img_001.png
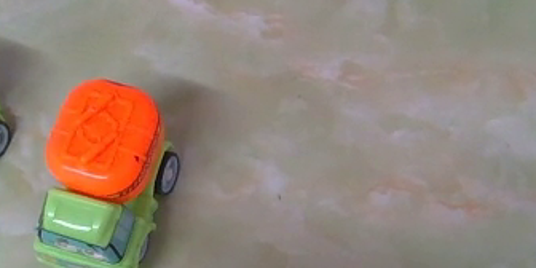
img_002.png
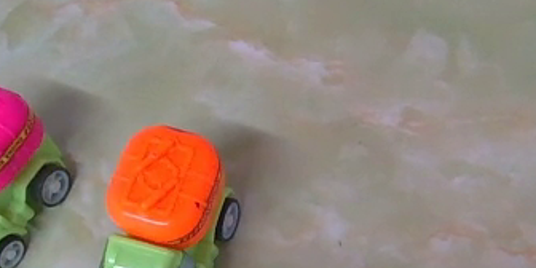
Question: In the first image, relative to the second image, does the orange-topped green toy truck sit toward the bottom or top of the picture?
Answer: top

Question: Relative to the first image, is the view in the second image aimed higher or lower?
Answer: higher

